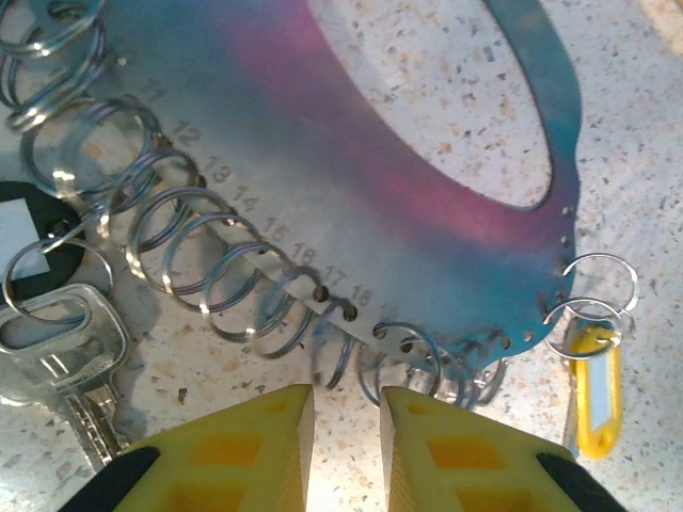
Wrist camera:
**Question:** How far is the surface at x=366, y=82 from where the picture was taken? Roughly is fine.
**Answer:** ~11 cm

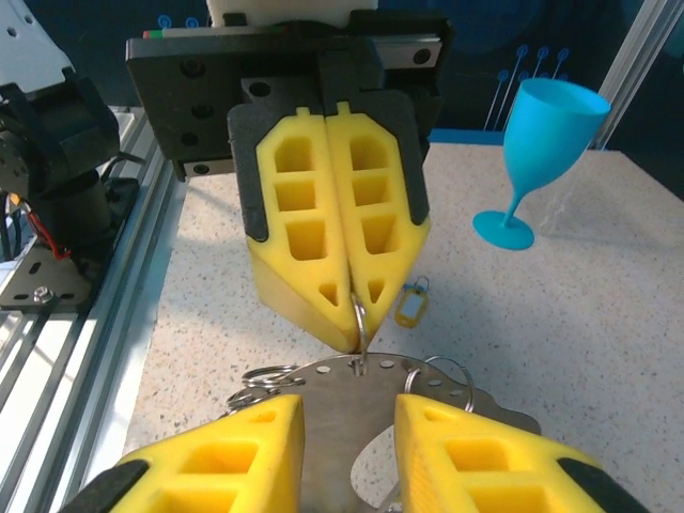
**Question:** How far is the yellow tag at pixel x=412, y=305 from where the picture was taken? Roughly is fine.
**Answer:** ~40 cm

